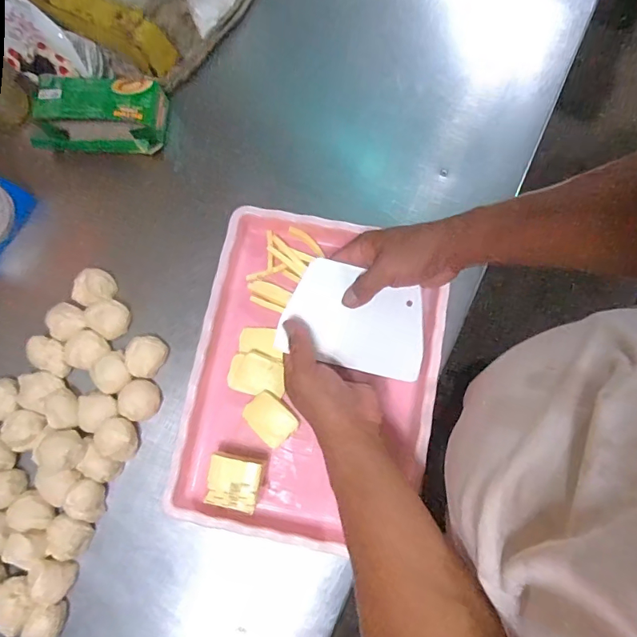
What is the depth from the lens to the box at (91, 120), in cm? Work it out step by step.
Edges: (31, 112), (168, 117)
Actual size across the view ≈ 17.8 cm
Size in the image = √((168 − 31)² + (117 − 112)²) = 137 px
Focal length ≈ 450 px
Distance from the camera = focal length × actual size / size in the image = 450 × 17.8 / 137 = 58.5 cm
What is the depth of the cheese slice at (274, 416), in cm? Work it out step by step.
Edges: (251, 399), (288, 438)
Actual size across the view ≈ 6.2 cm
Size in the image = √((288 − 251)² + (438 − 399)²) = 54 px
Distance from the camera = focal length × actual size / size in the image = 450 × 6.2 / 54 = 51.7 cm
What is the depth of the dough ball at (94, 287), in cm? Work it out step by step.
Edges: (71, 289), (118, 289)
Actual size across the view ≈ 5.9 cm
Size in the image = 118 − 71 = 47 px
Distance from the camera = focal length × actual size / size in the image = 450 × 5.9 / 47 = 56.5 cm
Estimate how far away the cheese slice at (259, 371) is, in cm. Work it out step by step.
Edges: (227, 376), (283, 376)
Actual size across the view ≈ 6.7 cm
Size in the image = 283 − 227 = 56 px
Distance from the camera = focal length × actual size / size in the image = 450 × 6.7 / 56 = 53.8 cm
